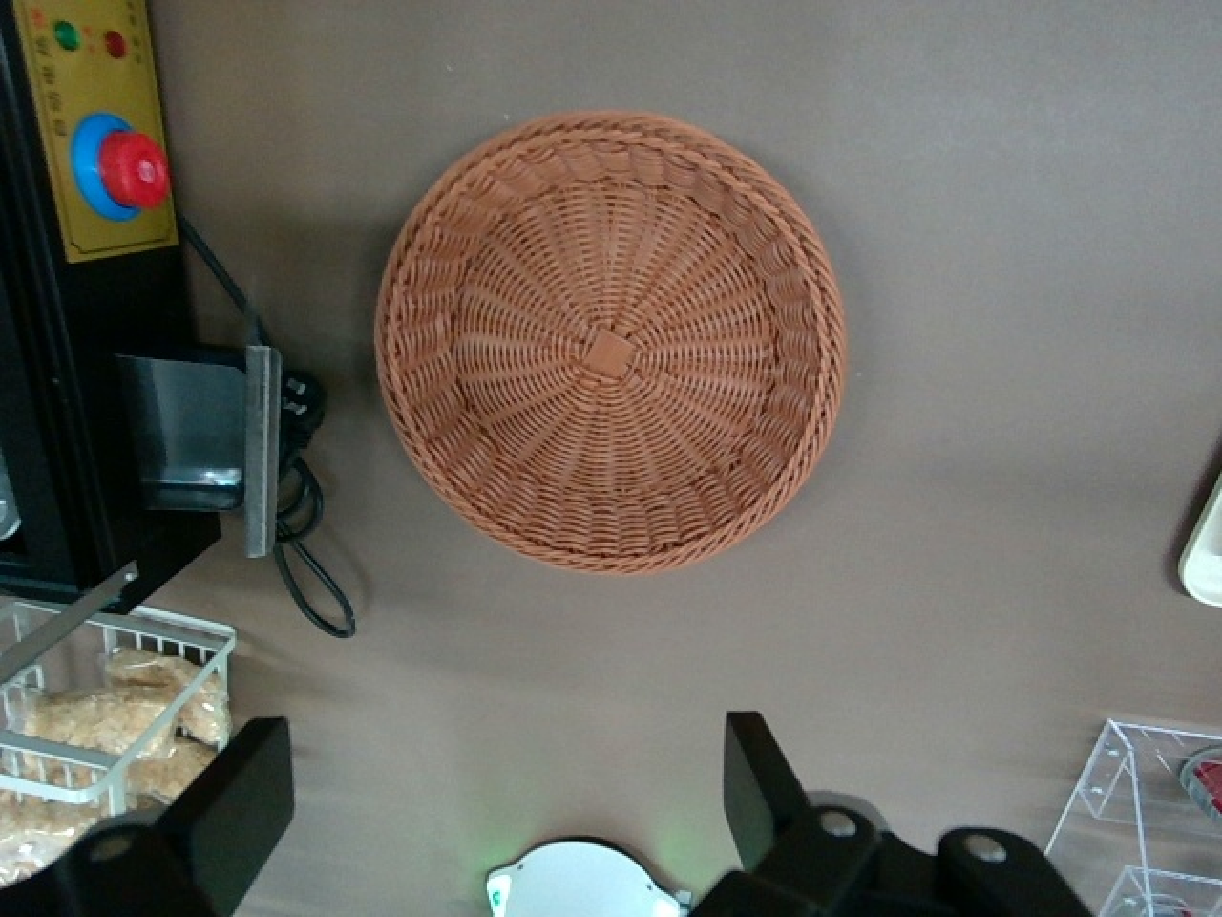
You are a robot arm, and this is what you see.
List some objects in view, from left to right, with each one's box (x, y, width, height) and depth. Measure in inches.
- white plastic basket: [0, 600, 237, 216], 21.7 in
- black machine: [0, 0, 220, 606], 16.8 in
- clear plastic bag: [11, 686, 165, 72], 23.2 in
- clear plastic bag: [105, 648, 126, 99], 24.4 in
- clear plastic bag: [128, 737, 88, 71], 25.3 in
- round wicker basket: [376, 113, 470, 460], 19.2 in

